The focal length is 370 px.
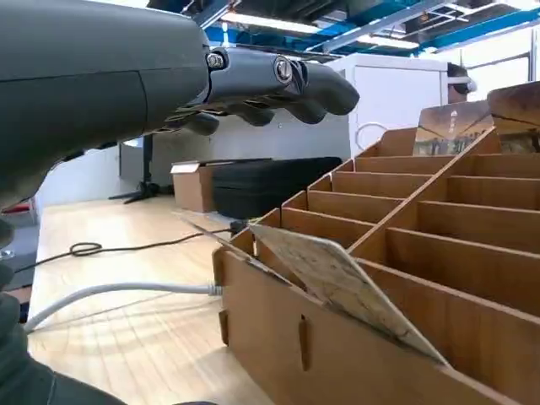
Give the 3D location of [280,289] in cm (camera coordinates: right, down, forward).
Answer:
(0.5, 4.0, 17.0)

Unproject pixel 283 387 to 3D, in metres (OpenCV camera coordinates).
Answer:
(0.007, 0.093, 0.183)

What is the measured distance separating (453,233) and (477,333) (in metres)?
0.067

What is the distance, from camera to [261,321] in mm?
194

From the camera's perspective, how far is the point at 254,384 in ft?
0.704

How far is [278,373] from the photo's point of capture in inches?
7.35

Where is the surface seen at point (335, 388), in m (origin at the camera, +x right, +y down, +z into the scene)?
(0.026, 0.073, 0.145)

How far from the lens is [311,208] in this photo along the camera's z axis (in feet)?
0.861

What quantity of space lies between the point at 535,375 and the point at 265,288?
0.367ft

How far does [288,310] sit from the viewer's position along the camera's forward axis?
0.543 feet

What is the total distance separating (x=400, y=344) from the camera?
0.113 m

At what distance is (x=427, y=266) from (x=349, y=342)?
0.165 feet

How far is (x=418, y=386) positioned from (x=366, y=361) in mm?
21

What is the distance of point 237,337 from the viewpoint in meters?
0.231

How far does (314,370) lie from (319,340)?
17 mm

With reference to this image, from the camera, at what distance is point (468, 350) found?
0.380ft

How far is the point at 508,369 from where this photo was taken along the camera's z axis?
0.347 feet
